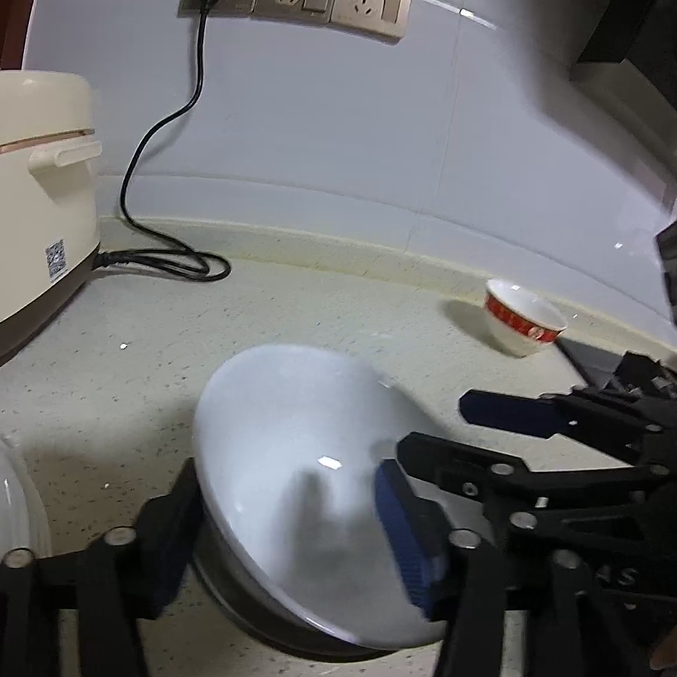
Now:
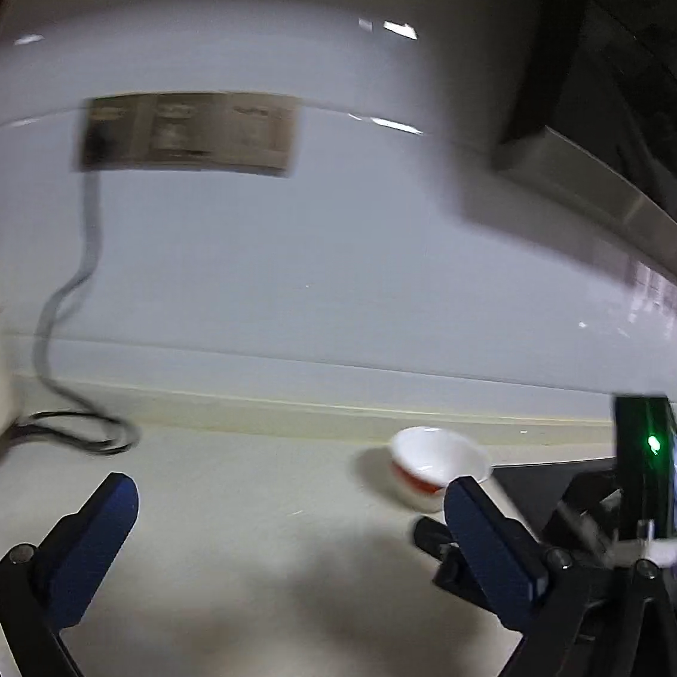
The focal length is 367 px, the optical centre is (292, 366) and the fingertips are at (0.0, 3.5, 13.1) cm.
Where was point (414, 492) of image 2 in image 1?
[512, 332]
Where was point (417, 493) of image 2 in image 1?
[515, 333]
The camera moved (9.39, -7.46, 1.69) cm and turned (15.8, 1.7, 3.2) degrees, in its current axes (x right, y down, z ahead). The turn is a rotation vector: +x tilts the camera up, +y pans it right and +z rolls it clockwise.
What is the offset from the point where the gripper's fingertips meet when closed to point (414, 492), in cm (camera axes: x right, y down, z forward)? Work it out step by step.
Match in image 1: (512, 332)
Lens distortion: too large to triangulate
Depth by eye ≈ 31.8 cm
Right of the camera ≈ 11.5 cm
Down from the camera ≈ 11.9 cm
Offset = (right, down, depth) − fingertips = (11.5, 11.9, 31.8) − (0.0, 3.5, 13.1) = (11.5, 8.4, 18.7) cm
If I closed now, would that point be between the fingertips? no
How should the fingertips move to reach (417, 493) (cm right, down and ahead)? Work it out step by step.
Match in image 1: (515, 333)
Lens distortion: too large to triangulate
Depth by eye ≈ 31.7 cm
Right of the camera ≈ 11.8 cm
Down from the camera ≈ 12.0 cm
Offset = (right, down, depth) − fingertips = (11.8, 12.0, 31.7) − (0.0, 3.5, 13.1) = (11.8, 8.5, 18.6) cm
If I closed now, would that point be between the fingertips? no
